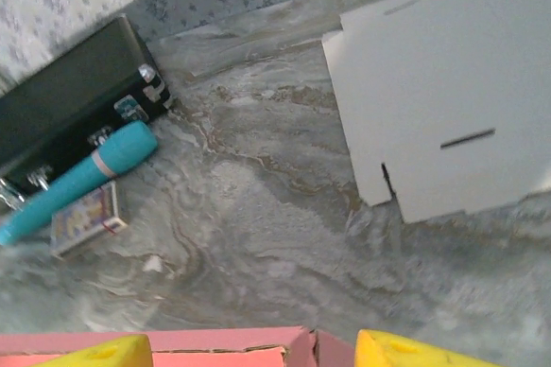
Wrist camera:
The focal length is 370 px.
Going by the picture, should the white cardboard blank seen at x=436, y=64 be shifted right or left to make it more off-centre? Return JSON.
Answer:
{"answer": "right"}
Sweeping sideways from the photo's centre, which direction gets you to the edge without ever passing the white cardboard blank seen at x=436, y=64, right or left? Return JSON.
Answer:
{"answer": "left"}
